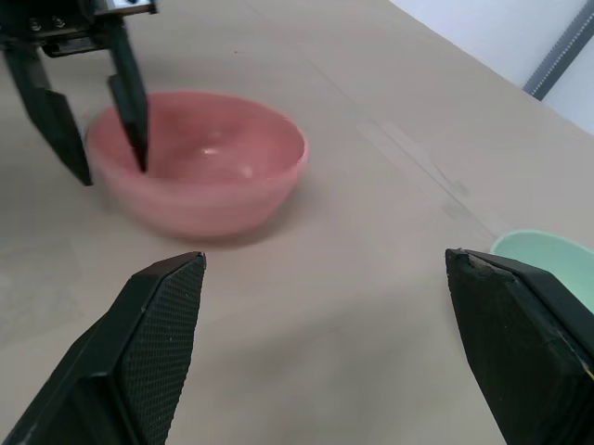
Q: Which is more close to camera, the pink bowl near (213, 158) or the surface at (481, 371)?
(1) the surface at (481, 371)
(2) the pink bowl near (213, 158)
A: 1
Q: How long would a straight line from the pink bowl near (213, 158) to the surface at (565, 80) be?
(1) 90 cm
(2) 192 cm
A: 1
Q: How far from the camera would you say the surface at (565, 80) is?
(1) 37 cm
(2) 177 cm
(3) 81 cm
(4) 385 cm
A: 3
Q: How far back from the lens is the surface at (308, 349)?
(1) 37 cm
(2) 21 cm
A: 2
Q: From where this photo was taken, how far away is the surface at (59, 324)?
(1) 20 cm
(2) 43 cm
(3) 29 cm
A: 1
Q: Need depth of the surface at (213, 245) from the camera.
(1) 48 cm
(2) 25 cm
A: 2
Q: Find the distance between the surface at (121, 304) and the camera.
(1) 7 cm
(2) 5 cm
A: 1
